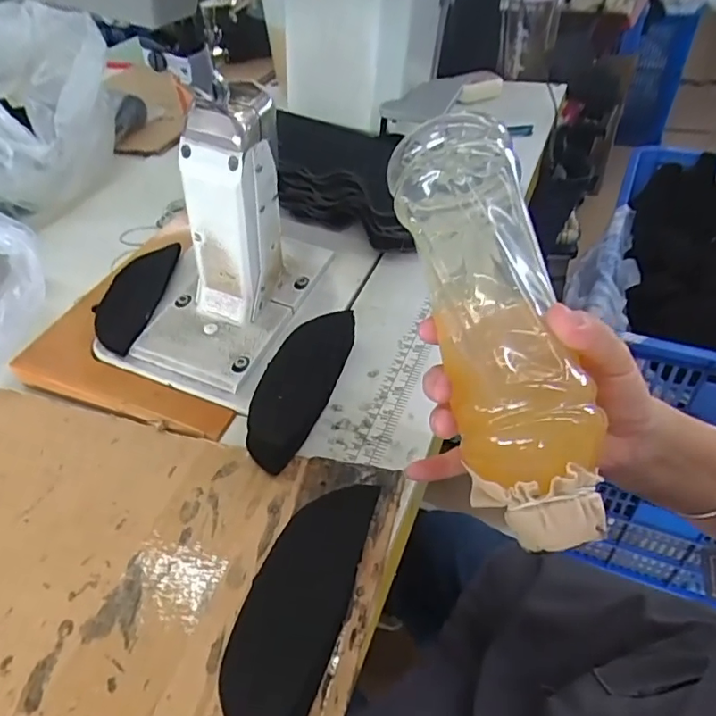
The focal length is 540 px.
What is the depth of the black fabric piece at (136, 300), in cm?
49.0
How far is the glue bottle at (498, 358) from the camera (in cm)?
26.8
